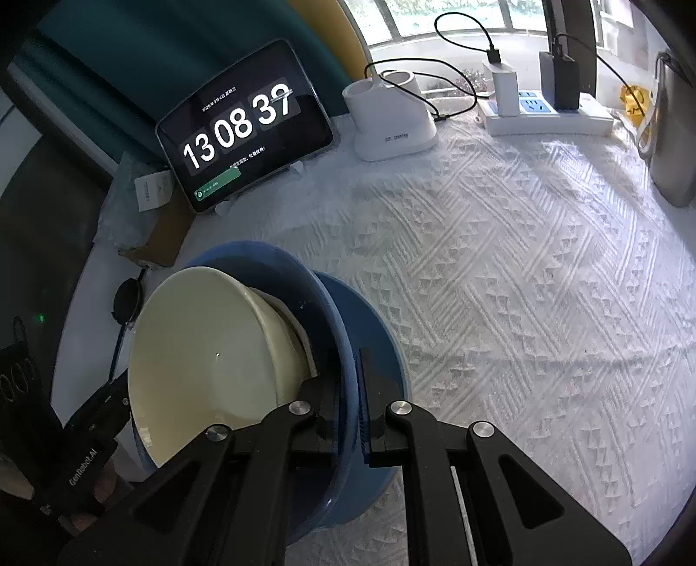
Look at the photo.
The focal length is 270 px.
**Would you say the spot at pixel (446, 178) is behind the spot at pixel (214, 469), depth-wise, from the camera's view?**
Yes.

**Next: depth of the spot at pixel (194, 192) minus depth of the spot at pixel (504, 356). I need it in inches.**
About 7.9 inches.

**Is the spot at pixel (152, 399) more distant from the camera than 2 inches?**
Yes.

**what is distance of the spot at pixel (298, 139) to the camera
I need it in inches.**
About 12.1 inches.

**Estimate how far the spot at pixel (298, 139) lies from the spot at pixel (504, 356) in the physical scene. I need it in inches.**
About 13.0 inches.

